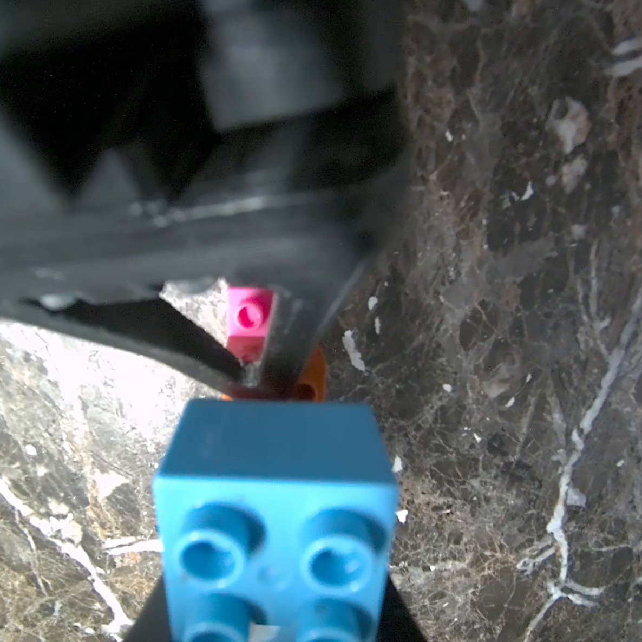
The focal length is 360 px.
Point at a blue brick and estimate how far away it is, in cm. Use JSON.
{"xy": [274, 483], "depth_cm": 4.7}
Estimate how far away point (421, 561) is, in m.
0.188
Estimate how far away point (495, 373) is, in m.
0.154
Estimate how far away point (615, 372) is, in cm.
15.5
